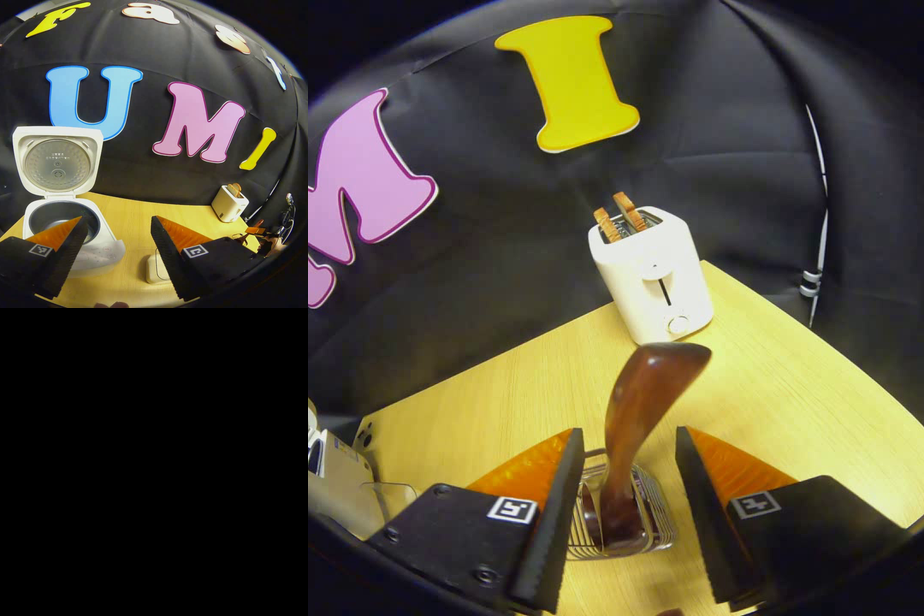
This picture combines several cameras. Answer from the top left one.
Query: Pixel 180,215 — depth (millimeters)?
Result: 671 millimeters.
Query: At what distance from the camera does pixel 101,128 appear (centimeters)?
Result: 43.0 centimeters.
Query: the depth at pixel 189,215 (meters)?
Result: 0.680 meters.
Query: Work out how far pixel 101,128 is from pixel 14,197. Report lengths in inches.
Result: 28.0 inches.
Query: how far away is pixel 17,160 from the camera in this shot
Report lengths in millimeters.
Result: 211 millimeters.
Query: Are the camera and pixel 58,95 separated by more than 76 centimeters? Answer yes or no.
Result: No.
